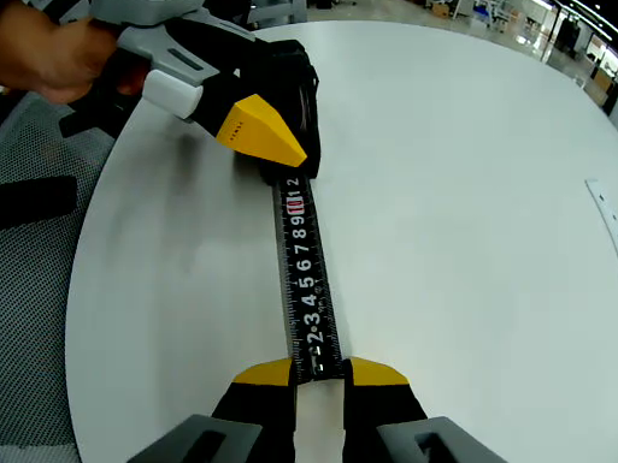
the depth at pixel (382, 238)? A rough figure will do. 16 cm
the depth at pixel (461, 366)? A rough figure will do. 11 cm
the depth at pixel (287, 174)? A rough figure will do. 17 cm
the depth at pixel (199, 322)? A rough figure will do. 14 cm
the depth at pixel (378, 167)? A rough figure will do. 18 cm
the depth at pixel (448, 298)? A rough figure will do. 13 cm
